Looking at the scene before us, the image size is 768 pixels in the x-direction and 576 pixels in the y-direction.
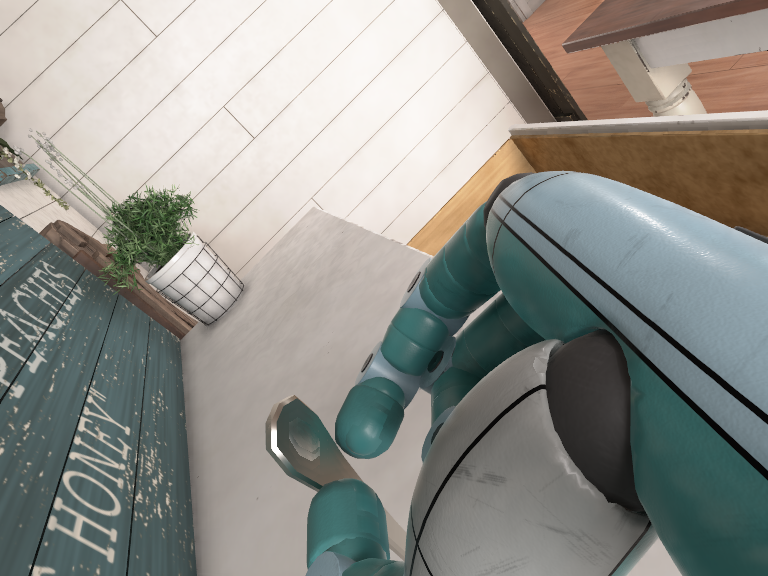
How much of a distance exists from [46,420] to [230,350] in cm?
44.6

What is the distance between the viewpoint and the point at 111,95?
2097 millimetres

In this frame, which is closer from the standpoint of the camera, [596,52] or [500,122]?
[500,122]

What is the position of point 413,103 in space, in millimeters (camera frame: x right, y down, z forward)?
(117, -730, 2446)

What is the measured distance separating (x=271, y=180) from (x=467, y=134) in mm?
831

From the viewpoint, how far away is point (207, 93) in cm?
219.4

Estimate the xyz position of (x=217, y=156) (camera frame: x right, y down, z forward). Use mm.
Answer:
(-606, -479, 2250)

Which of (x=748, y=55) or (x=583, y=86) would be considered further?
(x=583, y=86)

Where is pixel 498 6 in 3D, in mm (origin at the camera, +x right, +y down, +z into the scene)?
(444, -1092, 2397)

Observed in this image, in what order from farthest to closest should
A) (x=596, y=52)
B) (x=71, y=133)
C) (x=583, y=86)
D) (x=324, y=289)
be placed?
(x=596, y=52) > (x=583, y=86) > (x=71, y=133) > (x=324, y=289)

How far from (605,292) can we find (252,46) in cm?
234.1

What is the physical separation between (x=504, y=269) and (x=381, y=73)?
2402mm

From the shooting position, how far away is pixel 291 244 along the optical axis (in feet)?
4.432

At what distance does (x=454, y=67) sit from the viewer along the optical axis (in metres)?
2.469

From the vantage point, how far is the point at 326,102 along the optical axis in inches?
91.95

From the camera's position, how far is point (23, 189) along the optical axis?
5.878 ft

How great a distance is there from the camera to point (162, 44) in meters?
2.114

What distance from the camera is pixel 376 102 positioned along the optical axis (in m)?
2.397

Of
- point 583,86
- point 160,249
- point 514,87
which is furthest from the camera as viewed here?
point 583,86

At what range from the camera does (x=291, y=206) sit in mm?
2377

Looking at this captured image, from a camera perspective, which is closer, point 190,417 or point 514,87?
point 190,417

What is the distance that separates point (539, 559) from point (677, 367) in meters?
0.034

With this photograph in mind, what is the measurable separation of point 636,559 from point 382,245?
2.889 feet
